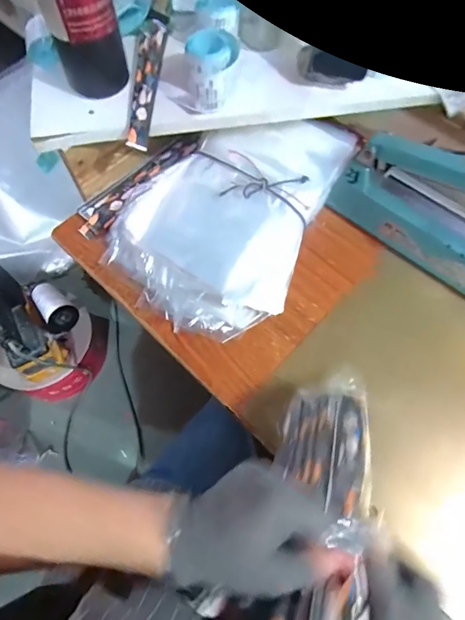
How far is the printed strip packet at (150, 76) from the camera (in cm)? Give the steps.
Edges: (160, 0), (132, 147)
True span ≈ 20.7 cm
Apparent span = sqrt((160 - 132)^2 + (147 - 0)^2) = 150 px
Focal length ≈ 380 px
Distance = focal length * true span / apparent span = 380 * 20.7 / 150 = 52.4 cm
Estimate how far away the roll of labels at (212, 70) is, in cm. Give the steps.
Edges: (211, 27), (211, 112)
True span ≈ 11.1 cm
Apparent span = 112 - 27 = 85 px
Distance = focal length * true span / apparent span = 380 * 11.1 / 85 = 49.6 cm
